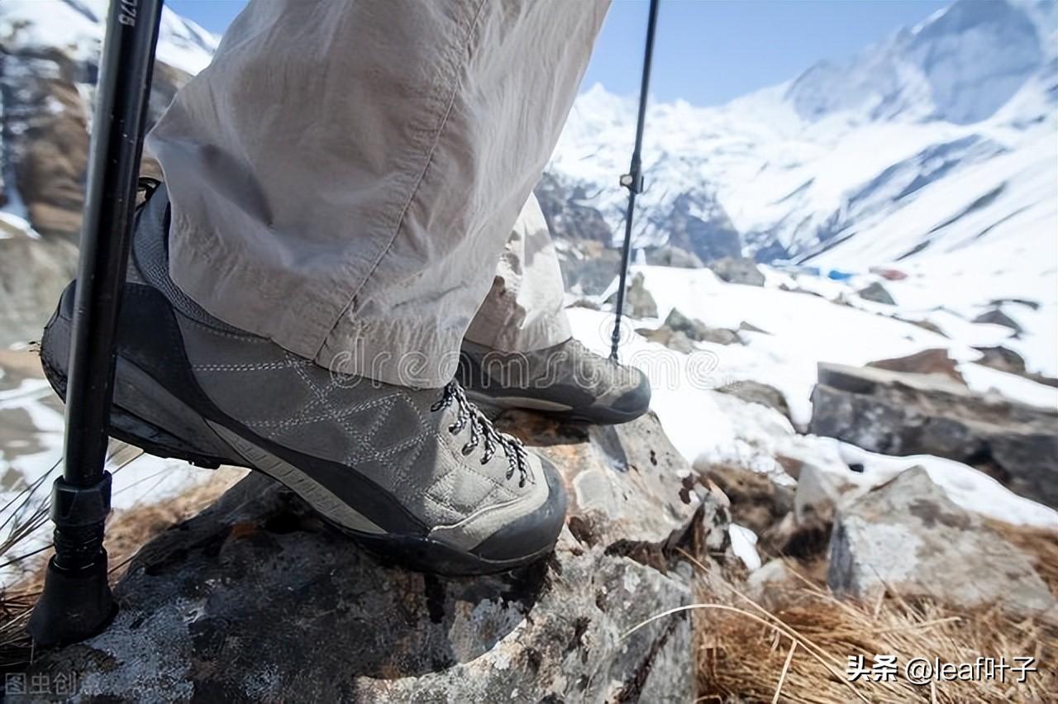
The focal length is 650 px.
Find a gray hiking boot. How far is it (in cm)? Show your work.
Position in the image: (316, 428)
Endpoints: (59, 306), (554, 542)
Span in pixels = √((554 - 59)² + (542 - 306)²) = 548 px
Physical span ≈ 28.9 cm
Distance = focal length × physical span / span in pixels = 650 × 28.9 / 548 = 34.3 cm
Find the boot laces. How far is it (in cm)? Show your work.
Position in the image: (483, 432)
Endpoints: (441, 391), (528, 477)
Span in pixels = √((528 - 441)² + (477 - 391)²) = 122 px
Physical span ≈ 7.6 cm
Distance = focal length × physical span / span in pixels = 650 × 7.6 / 122 = 40.5 cm
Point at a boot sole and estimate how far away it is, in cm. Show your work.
Position in the image: (270, 468)
Endpoints: (41, 362), (536, 560)
Span in pixels = √((536 - 41)² + (560 - 362)²) = 533 px
Physical span ≈ 28.1 cm
Distance = focal length × physical span / span in pixels = 650 × 28.1 / 533 = 34.3 cm
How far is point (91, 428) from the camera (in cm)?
27.3
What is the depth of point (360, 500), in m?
0.35
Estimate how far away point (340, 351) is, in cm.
30.7
